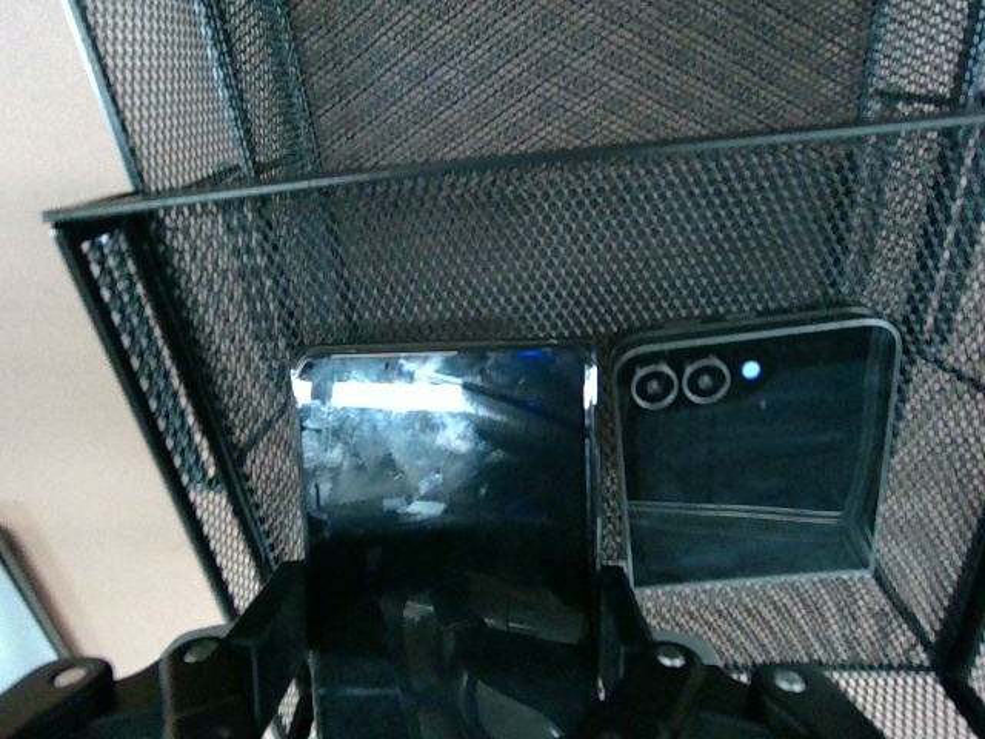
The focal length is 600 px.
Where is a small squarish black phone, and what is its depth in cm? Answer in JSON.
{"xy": [754, 453], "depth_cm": 16.0}
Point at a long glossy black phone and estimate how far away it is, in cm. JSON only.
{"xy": [447, 462], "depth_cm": 14.1}
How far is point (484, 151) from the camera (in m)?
0.26
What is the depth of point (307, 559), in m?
0.15
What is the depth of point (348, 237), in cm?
28.1
